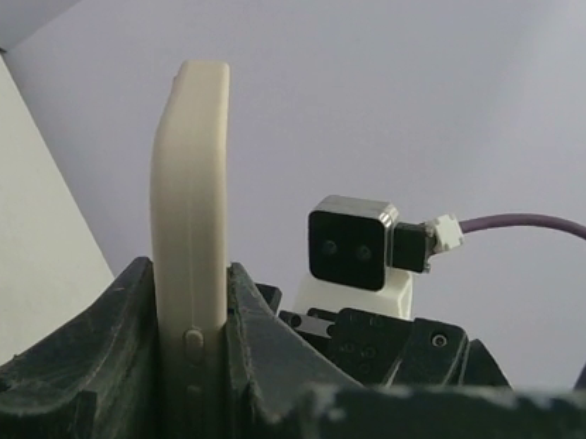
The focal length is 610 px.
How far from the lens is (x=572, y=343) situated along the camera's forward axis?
814mm

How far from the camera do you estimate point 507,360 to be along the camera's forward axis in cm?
81.7

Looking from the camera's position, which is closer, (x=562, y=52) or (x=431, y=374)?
(x=431, y=374)

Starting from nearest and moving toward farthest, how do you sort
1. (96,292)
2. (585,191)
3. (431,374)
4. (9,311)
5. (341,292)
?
(431,374) → (341,292) → (9,311) → (96,292) → (585,191)

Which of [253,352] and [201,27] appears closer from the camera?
[253,352]

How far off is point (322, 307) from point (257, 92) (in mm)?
578

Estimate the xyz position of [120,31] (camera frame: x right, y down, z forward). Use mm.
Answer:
(-255, -279, 874)

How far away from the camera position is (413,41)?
2.757 feet

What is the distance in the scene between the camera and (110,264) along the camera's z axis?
2.799 feet

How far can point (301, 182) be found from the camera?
841 millimetres

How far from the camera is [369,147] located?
837 millimetres

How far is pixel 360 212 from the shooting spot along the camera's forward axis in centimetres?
31.6

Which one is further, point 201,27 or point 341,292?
point 201,27

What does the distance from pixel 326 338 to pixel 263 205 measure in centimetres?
55.0

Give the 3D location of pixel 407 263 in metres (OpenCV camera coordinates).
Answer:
(0.057, 0.022, 0.321)

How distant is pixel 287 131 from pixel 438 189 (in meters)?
0.213

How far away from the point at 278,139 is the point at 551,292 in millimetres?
399

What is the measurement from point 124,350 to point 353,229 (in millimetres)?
234

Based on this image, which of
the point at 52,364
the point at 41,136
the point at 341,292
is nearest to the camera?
the point at 52,364

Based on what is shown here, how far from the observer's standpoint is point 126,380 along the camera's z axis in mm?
82

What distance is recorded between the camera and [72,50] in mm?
878

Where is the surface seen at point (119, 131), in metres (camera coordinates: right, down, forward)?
(-0.253, -0.127, 0.864)

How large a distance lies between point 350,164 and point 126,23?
389mm
